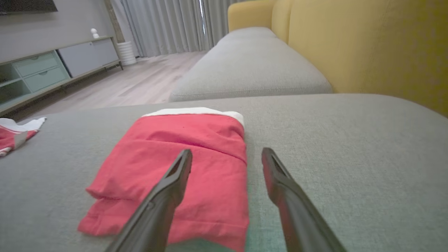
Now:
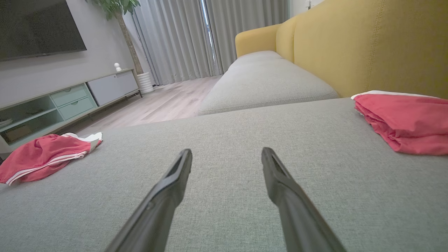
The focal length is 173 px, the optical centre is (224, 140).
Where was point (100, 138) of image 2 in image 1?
[36, 127]
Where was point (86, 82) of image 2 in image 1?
[56, 49]
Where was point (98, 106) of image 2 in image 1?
[72, 78]
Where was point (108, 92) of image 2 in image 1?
[83, 62]
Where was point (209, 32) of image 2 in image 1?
[200, 0]
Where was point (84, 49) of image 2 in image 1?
[55, 10]
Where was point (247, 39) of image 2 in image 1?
[241, 12]
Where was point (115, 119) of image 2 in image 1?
[90, 94]
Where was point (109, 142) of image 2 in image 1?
[44, 134]
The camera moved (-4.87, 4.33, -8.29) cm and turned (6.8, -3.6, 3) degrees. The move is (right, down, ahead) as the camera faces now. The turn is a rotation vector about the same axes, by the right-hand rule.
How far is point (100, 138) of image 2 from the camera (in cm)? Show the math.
In image 1: (36, 127)
Lens distortion: too large to triangulate
Depth by eye ≈ 49.0 cm
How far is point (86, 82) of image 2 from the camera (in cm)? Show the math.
In image 1: (56, 49)
Lens distortion: too large to triangulate
Depth by eye ≈ 202.8 cm
